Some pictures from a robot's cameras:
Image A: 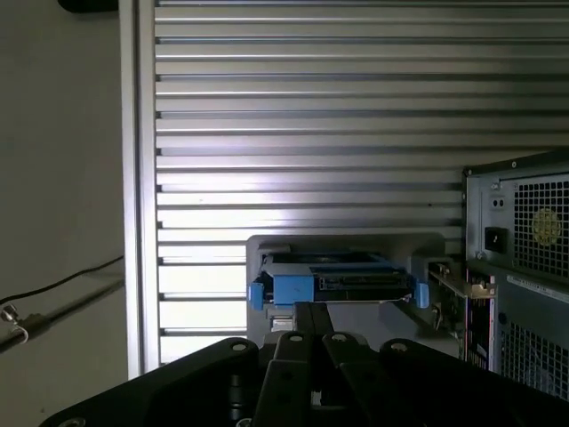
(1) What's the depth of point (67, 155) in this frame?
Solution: 1.080 m.
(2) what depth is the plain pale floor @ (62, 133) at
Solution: 1.080 m.
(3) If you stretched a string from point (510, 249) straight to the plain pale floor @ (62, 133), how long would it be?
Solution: 1.211 m.
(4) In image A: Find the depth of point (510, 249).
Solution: 0.327 m.
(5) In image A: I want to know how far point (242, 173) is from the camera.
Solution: 0.381 m.
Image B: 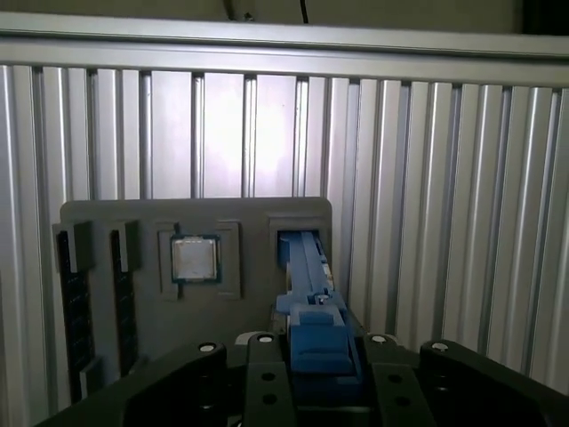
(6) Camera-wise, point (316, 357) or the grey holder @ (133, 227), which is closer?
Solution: Point (316, 357).
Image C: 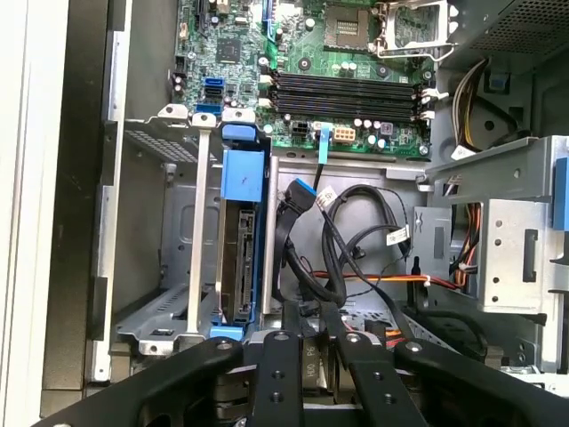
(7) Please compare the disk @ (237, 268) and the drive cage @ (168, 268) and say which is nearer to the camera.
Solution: The disk.
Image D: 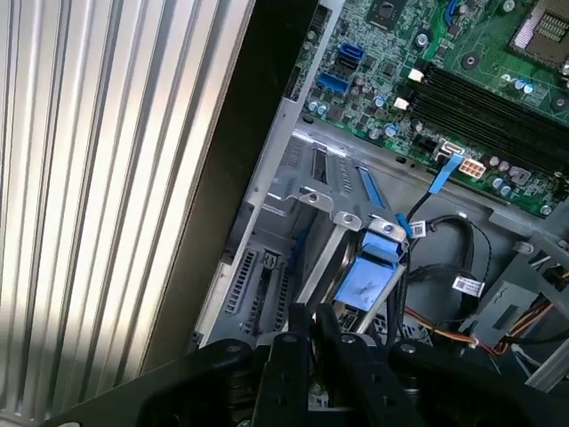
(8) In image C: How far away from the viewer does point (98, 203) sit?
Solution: 0.170 m.
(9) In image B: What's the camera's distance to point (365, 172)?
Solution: 0.271 m.
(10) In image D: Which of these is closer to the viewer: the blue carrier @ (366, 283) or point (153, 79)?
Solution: The blue carrier @ (366, 283).
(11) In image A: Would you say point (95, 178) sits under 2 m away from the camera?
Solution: Yes.
